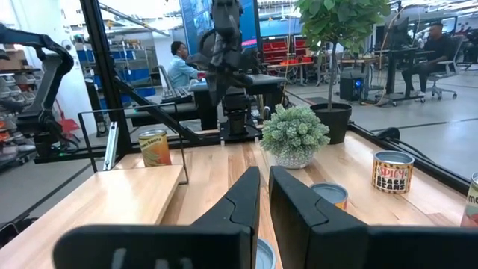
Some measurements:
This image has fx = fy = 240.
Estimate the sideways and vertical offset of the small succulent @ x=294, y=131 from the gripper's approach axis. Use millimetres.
It's 96 millimetres right and 110 millimetres down.

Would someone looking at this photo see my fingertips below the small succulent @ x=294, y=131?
Yes.

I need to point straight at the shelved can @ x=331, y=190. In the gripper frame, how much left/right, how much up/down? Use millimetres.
You'd move 139 millimetres right and 173 millimetres down.

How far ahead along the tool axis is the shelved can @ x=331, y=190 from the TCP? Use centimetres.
25.2 centimetres more.

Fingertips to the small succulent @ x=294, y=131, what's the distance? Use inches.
I estimate 15.5 inches.

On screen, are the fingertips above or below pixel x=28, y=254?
In the camera image, the fingertips are above pixel x=28, y=254.

